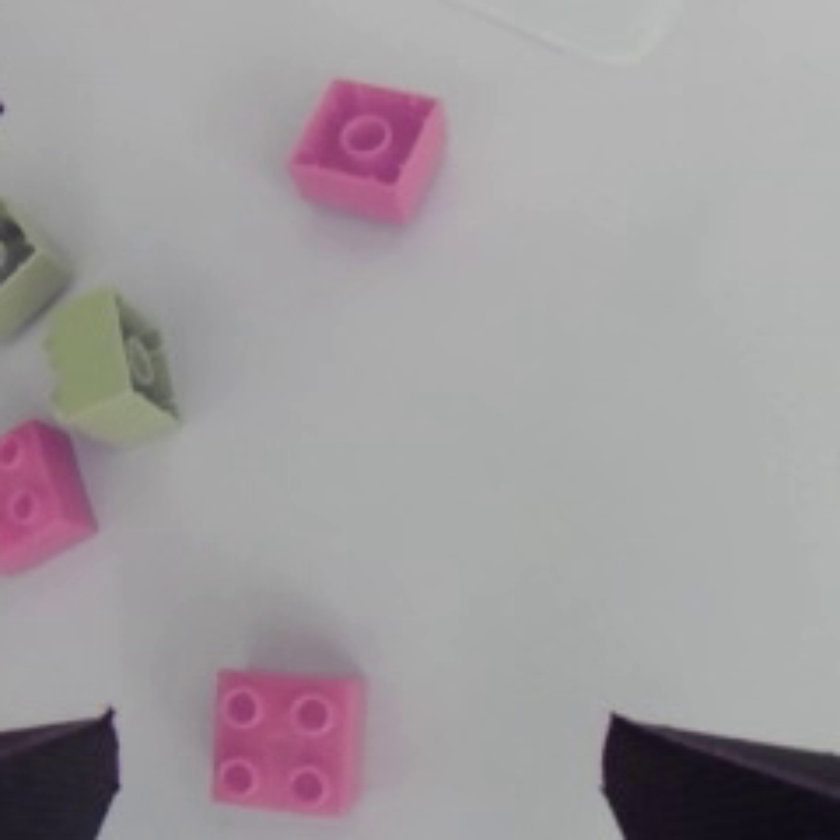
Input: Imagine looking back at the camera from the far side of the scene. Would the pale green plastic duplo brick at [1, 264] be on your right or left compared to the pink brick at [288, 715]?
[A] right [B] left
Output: [A] right
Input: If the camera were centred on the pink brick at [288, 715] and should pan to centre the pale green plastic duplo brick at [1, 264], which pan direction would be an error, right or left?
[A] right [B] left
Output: [A] right
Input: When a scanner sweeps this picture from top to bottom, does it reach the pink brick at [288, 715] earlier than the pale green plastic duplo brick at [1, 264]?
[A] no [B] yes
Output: [A] no
